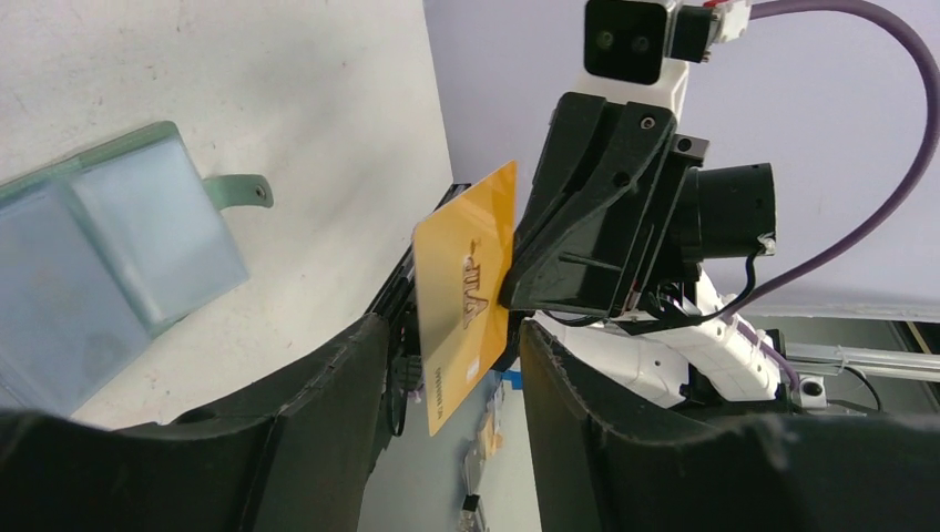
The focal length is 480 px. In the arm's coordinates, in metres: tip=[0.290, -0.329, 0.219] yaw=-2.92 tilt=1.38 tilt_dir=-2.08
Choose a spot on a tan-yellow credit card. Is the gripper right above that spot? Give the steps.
Tan-yellow credit card: pixel (461, 248)
Going straight down, the gripper lands at: (445, 326)
Gap right in the image: about -0.002 m
Gap up in the image: about 0.024 m
Image right, in the arm's axes = (cos(yaw), sin(yaw)) = (cos(-2.92), sin(-2.92)) = (-0.976, -0.220)
Image up, in the arm's axes = (-sin(yaw), cos(yaw)) = (0.220, -0.976)
Move = gap right * image right + gap up * image up = -0.002 * (-0.976, -0.220) + 0.024 * (0.220, -0.976) = (0.007, -0.023) m
Goal = tip + move = (0.290, -0.329) + (0.007, -0.023) = (0.297, -0.352) m
Distance to move = sqrt(0.007^2 + (-0.023)^2) = 0.024 m
Lined up (within 0.02 m)? 0.024 >= 0.02, so no
